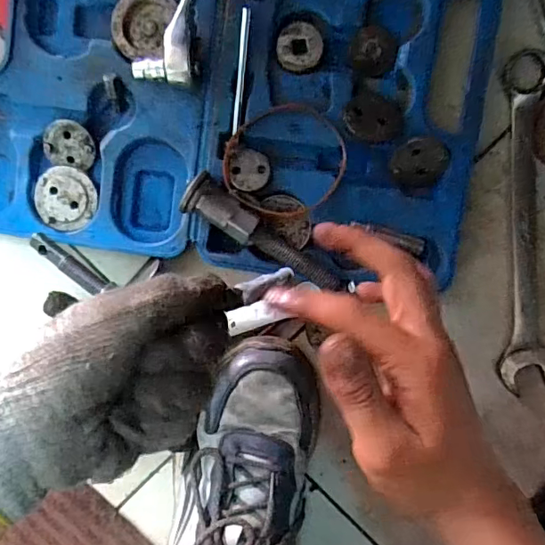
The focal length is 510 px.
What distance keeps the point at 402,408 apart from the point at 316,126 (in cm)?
22.2

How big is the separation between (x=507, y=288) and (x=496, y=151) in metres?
0.105

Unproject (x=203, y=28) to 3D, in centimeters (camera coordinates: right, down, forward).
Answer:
(-5.1, -17.8, 37.0)

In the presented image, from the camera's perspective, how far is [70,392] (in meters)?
0.218

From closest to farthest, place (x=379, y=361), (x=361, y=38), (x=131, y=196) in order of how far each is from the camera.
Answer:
1. (x=379, y=361)
2. (x=361, y=38)
3. (x=131, y=196)

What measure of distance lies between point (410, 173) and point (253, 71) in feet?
0.445

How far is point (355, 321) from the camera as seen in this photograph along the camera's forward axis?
9.18 inches

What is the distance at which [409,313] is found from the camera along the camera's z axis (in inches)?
9.94

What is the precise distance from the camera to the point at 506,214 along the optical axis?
38.9 centimetres

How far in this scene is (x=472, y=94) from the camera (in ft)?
1.188

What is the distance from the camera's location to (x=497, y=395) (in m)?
0.398

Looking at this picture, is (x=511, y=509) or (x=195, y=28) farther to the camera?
(x=195, y=28)

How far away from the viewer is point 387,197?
1.222 feet

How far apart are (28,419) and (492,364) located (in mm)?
330

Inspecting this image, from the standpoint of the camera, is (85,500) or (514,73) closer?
(514,73)

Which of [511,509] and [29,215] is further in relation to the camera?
[29,215]

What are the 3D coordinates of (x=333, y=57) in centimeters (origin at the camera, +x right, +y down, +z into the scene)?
(4.4, -15.7, 36.8)

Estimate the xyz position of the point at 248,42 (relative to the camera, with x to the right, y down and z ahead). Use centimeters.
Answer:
(-1.8, -16.5, 36.2)

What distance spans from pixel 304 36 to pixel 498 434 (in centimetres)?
33.9

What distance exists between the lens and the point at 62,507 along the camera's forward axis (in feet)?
1.420

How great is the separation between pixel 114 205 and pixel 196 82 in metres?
0.113

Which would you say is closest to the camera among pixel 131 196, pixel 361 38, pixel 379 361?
pixel 379 361

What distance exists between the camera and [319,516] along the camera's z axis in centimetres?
42.8
